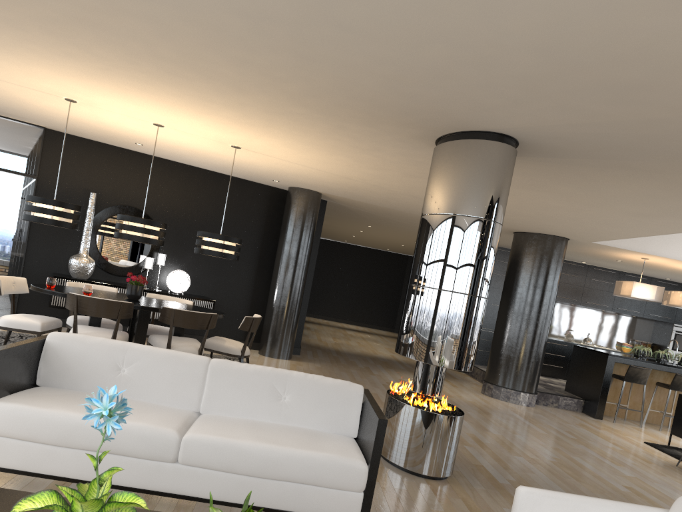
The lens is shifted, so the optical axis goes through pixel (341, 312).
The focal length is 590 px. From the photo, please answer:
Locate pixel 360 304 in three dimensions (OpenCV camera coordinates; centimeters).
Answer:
(68, -28, 2042)

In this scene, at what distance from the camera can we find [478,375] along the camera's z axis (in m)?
11.6

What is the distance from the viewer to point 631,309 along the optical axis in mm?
12597

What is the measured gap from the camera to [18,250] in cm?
820

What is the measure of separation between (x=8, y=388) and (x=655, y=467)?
21.4 ft

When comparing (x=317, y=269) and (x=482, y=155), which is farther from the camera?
(x=317, y=269)

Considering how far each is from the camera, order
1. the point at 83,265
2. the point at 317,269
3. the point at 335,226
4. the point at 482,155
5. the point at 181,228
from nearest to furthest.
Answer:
the point at 482,155
the point at 83,265
the point at 181,228
the point at 335,226
the point at 317,269

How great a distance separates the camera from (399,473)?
15.3 feet

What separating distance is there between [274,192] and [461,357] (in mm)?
6030

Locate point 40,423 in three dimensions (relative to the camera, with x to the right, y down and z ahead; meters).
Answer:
(-1.46, 0.54, 2.87)

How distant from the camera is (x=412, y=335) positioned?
4.79 m

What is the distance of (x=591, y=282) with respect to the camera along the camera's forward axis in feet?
41.0

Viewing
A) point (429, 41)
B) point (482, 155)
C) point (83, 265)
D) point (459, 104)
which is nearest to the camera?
point (429, 41)

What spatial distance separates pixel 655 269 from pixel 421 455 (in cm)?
859

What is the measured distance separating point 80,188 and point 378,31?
6645 mm

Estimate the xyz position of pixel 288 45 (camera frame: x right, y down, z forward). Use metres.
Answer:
(-0.31, -1.60, 3.53)

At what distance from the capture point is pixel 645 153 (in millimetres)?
4296

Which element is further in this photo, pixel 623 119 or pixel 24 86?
pixel 24 86

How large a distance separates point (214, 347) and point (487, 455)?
10.8 ft

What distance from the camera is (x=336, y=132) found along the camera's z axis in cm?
539

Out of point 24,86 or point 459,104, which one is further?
point 24,86

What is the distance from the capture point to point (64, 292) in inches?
237

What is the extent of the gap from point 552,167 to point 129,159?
6174 mm
